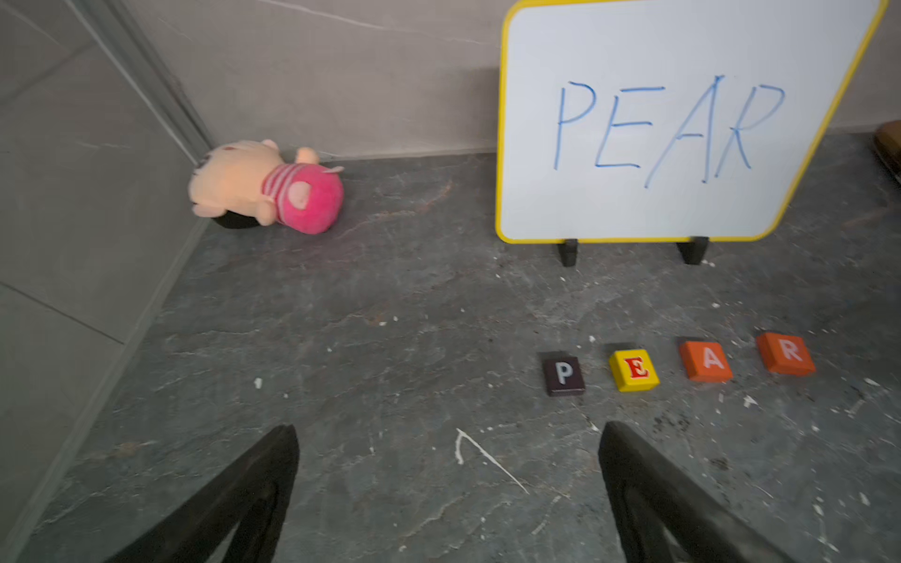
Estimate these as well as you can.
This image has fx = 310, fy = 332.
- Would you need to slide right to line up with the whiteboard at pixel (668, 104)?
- Yes
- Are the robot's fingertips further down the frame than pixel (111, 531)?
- No.
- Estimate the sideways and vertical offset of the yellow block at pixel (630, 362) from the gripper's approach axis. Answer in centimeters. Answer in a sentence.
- Aligning the claw with the yellow block at pixel (630, 362) in the gripper frame takes 16.1 centimeters to the right and 10.8 centimeters down.
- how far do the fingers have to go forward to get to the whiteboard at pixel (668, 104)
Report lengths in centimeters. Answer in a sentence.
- In the gripper's forward direction, the gap from the tips to the whiteboard at pixel (668, 104) measures 26.0 centimeters.
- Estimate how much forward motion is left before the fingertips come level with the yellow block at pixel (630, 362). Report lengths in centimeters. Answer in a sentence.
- The gripper's remaining advance to be level with the yellow block at pixel (630, 362) is 15.2 centimeters.
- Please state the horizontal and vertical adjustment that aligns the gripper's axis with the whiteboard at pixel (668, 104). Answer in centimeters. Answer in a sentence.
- The sideways and vertical offset from the gripper's axis to the whiteboard at pixel (668, 104) is 20.1 centimeters to the right and 8.4 centimeters up.
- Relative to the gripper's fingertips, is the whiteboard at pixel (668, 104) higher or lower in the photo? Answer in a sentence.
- In the photo, the whiteboard at pixel (668, 104) appears higher than the gripper's fingertips.
